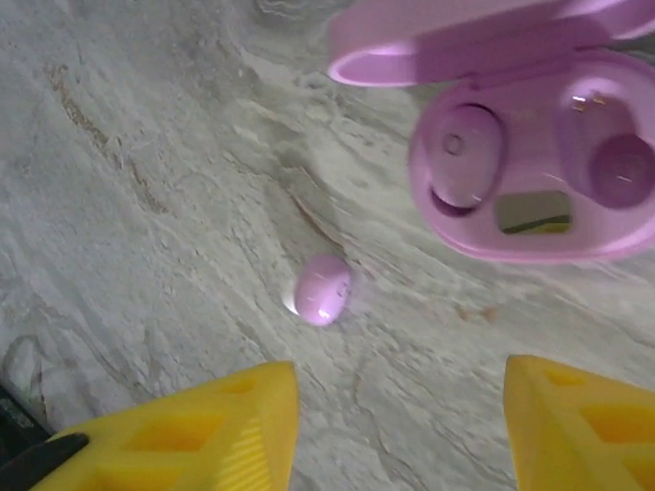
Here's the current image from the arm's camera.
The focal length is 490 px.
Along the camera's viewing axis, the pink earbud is 5 in out.
